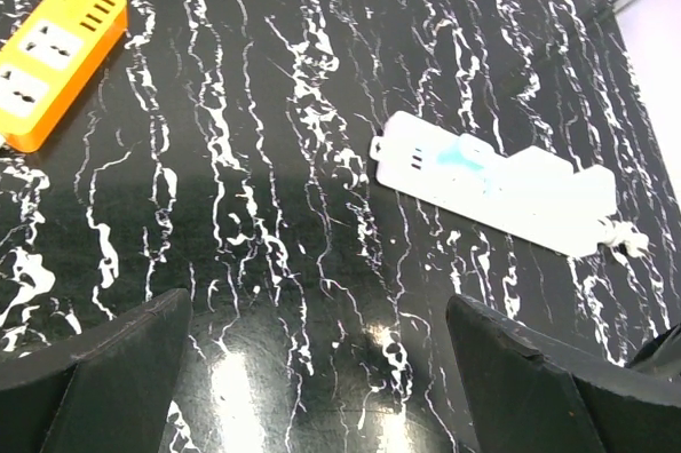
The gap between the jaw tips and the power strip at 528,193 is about 37.1 centimeters.
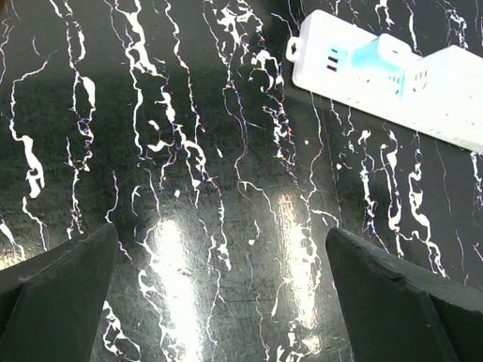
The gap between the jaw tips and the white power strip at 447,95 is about 33.0 centimeters.
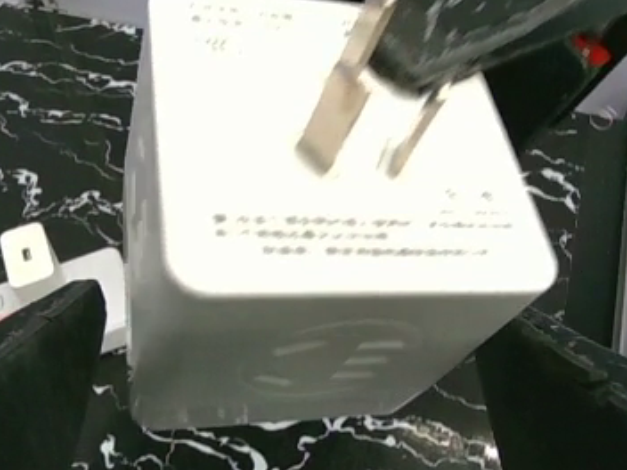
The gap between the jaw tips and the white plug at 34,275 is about 37.9 centimeters.
